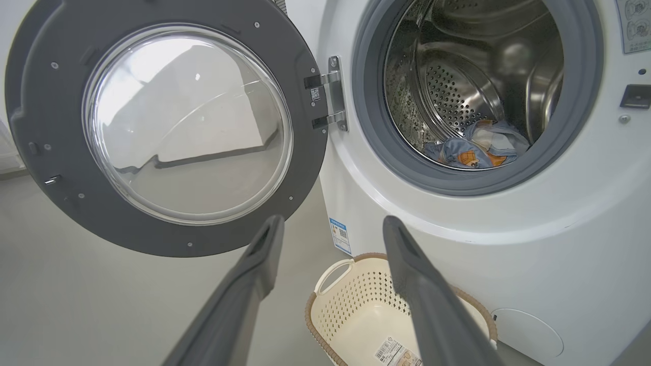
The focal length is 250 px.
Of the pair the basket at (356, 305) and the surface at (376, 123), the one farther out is the basket at (356, 305).
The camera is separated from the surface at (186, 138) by 367 millimeters.
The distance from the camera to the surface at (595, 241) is 269 millimeters.
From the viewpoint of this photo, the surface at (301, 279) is 669 millimeters away.
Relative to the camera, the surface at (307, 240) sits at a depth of 805 millimeters.
